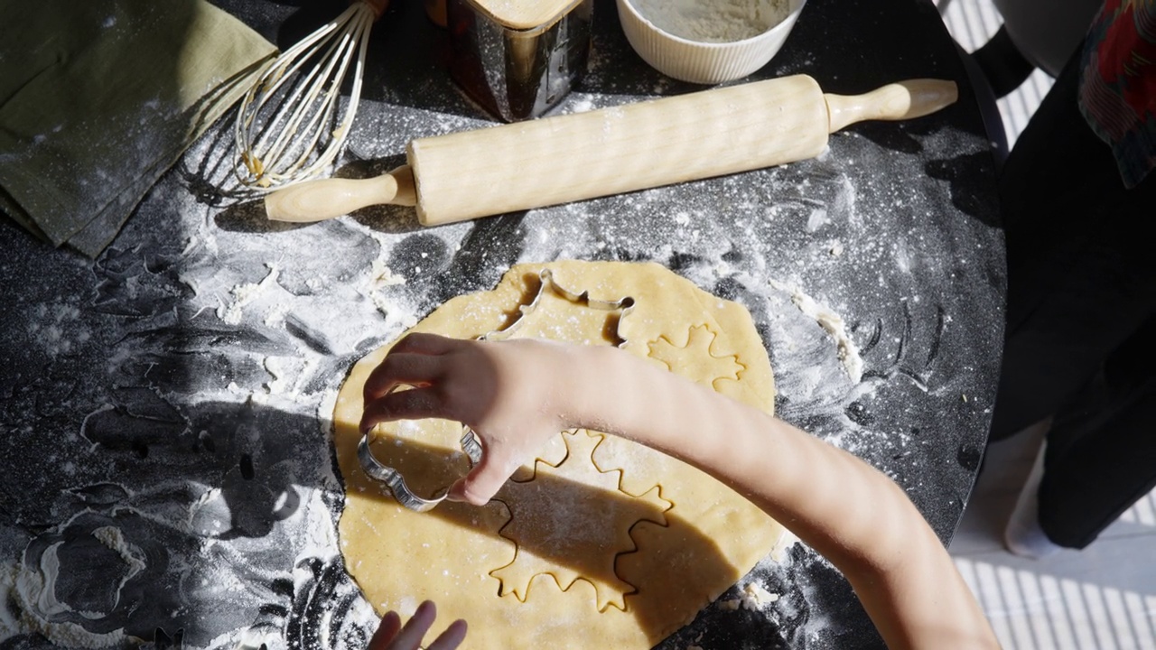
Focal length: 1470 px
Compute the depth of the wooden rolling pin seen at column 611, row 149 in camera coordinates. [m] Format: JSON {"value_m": 0.892}
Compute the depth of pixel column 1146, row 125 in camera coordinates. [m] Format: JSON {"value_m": 0.849}
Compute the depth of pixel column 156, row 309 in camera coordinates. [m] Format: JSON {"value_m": 0.882}
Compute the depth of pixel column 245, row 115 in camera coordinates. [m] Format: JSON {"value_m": 0.930}
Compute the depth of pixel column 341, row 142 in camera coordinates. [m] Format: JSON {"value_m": 0.924}
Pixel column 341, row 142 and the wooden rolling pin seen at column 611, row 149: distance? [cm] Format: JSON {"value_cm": 17.3}
